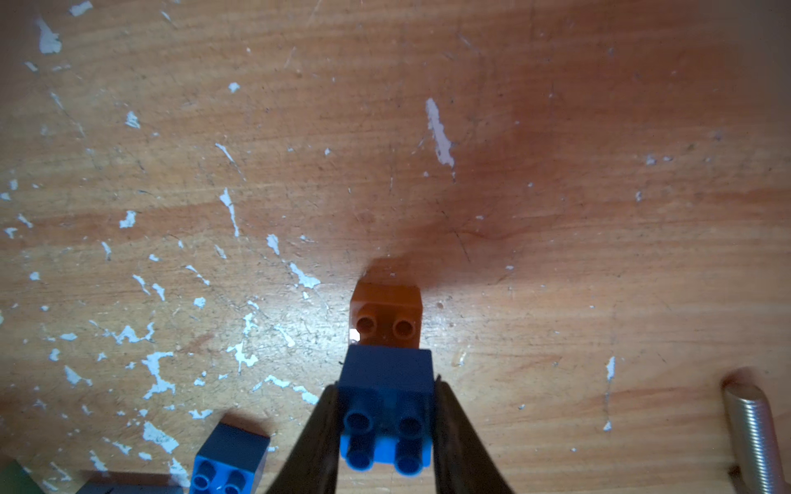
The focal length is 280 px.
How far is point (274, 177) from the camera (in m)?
0.129
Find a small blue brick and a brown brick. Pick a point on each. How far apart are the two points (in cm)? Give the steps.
Small blue brick: pixel (385, 372), depth: about 9.1 cm
Brown brick: pixel (387, 316), depth: about 11.9 cm
Gap across the image: about 1.0 cm
Depth gap = 11.9 - 9.1 = 2.8 cm
Total distance = sqrt(gap across the image^2 + depth gap^2) = sqrt(1.0^2 + 2.8^2) = 3.0 cm
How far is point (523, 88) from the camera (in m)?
0.116
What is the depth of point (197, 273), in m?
0.141
